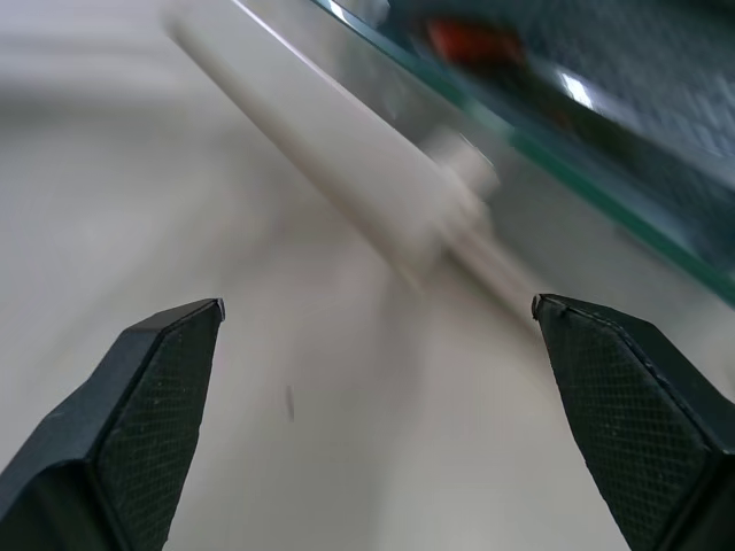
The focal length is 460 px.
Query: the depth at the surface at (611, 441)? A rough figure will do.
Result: 7 cm
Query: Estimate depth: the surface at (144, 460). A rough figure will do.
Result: 6 cm
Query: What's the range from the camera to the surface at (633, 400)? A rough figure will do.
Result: 7 cm
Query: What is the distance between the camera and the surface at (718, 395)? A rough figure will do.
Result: 6 cm
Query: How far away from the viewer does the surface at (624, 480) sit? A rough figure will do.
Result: 7 cm
